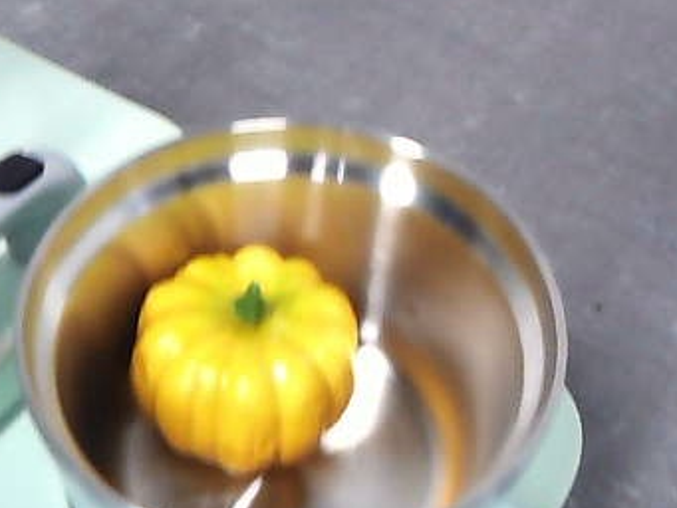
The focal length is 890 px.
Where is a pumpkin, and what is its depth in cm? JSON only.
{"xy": [243, 354], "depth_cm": 29.0}
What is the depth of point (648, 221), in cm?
46.8
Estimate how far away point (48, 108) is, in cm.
37.8
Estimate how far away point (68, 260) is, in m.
0.273
